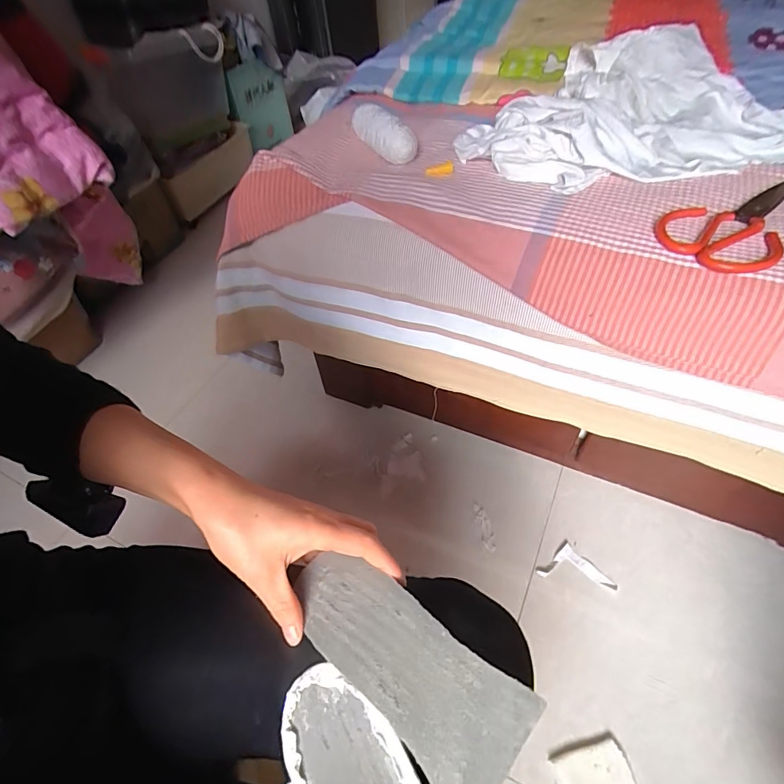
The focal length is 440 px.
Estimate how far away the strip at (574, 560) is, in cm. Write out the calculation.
Endpoints: (535, 568), (617, 585)
True size ≈ 14.0 cm
Size in the image = √((617 - 535)² + (585 - 568)²) = 84 px
Depth = focal length × true size / size in the image = 440 × 14.0 / 84 = 73.3 cm
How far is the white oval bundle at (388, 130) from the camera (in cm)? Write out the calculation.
Endpoints: (355, 108), (414, 158)
True size ≈ 10.8 cm
Size in the image = √((414 - 355)² + (158 - 108)²) = 77 px
Depth = focal length × true size / size in the image = 440 × 10.8 / 77 = 61.7 cm
